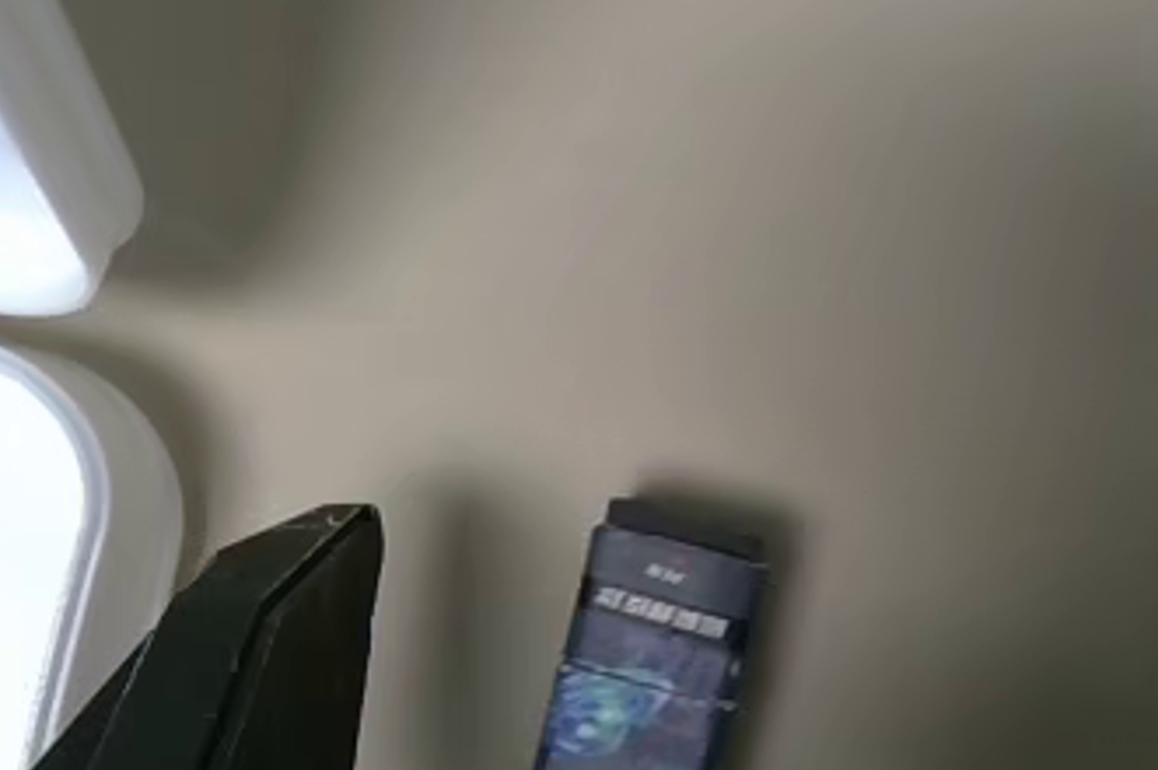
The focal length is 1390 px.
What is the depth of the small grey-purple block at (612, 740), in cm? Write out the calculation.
Actual span ≈ 1.6 cm
Endpoints: (544, 722), (719, 769)
Span in pixels = √((719 − 544)² + (769 − 722)²) = 181 px
Depth = focal length × actual span ÷ span in pixels = 1390 × 1.6 ÷ 181 = 12.3 cm
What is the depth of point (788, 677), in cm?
13.2
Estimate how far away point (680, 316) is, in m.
0.132
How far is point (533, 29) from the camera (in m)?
0.134
